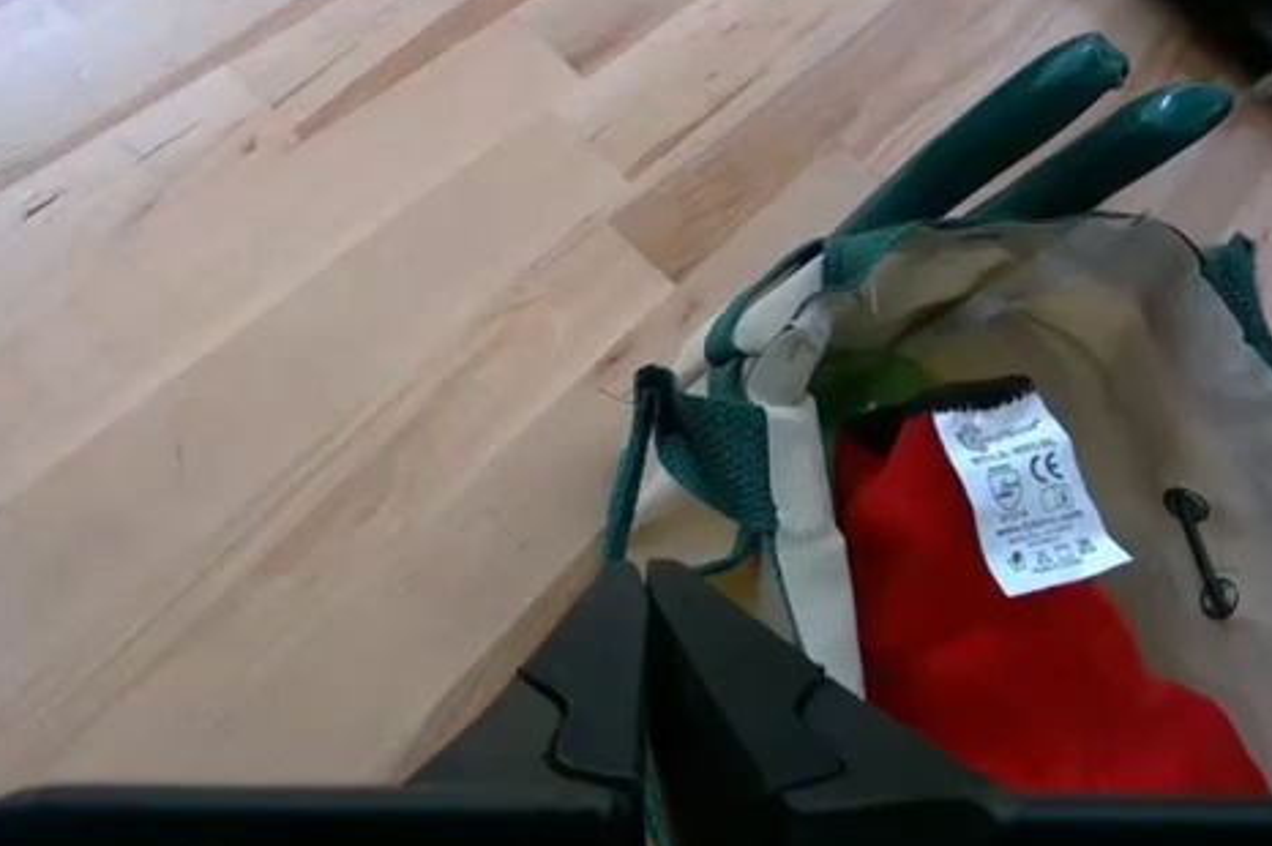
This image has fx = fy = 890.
**Let's figure out how wide the white label is. Tell me briefly.**
Width-wise, the white label comes in at 0.02 m.

**I want the one farther from the camera, the bag or the red cloth located at [1008, 675]. Answer in a sentence.**
Comparing the bag with the red cloth located at [1008, 675], the object at greater depth is the bag.

**What's the as-the-crow-flies distance from the bag located at [1057, 293] to the white label located at [1046, 538]? Answer in a sentence.**
The actual distance between the bag located at [1057, 293] and the white label located at [1046, 538] is close to 0.08 m.

**Along its longest axis, how long is the white label? Answer in a sentence.**
In real life, the white label is about 0.04 m long.

